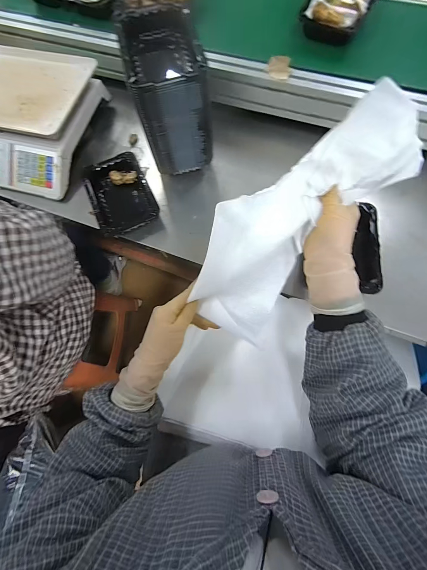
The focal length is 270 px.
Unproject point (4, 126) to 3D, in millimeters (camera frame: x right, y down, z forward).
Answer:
(-463, -353, 565)

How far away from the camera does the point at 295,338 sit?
1.598 ft

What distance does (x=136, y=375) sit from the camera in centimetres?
35.8

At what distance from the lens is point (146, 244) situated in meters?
0.573

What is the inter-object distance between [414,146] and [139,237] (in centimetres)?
48.1

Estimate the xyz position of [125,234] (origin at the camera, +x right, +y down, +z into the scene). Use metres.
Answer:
(-0.190, -0.112, 0.572)

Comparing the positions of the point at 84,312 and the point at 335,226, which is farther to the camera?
the point at 84,312

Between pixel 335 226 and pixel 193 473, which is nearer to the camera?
pixel 193 473

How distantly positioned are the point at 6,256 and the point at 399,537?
1.595 feet

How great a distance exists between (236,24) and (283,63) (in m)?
0.241

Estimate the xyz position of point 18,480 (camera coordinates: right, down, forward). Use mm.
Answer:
(-397, 393, 569)

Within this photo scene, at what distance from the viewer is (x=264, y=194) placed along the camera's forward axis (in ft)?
1.192

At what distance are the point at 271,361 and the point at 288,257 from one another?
0.177 m

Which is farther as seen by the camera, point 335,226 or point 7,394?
point 7,394

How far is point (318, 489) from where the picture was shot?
10.97 inches

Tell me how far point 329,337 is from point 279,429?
0.163m

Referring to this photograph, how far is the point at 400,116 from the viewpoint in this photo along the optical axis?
0.296 meters

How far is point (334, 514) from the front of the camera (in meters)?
0.248

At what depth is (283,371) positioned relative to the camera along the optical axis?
453 millimetres

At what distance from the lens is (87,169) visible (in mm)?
625

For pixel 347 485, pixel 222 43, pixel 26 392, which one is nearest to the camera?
pixel 347 485

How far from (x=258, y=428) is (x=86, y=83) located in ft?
2.532

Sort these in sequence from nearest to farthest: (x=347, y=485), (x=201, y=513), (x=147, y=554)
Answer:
1. (x=147, y=554)
2. (x=201, y=513)
3. (x=347, y=485)
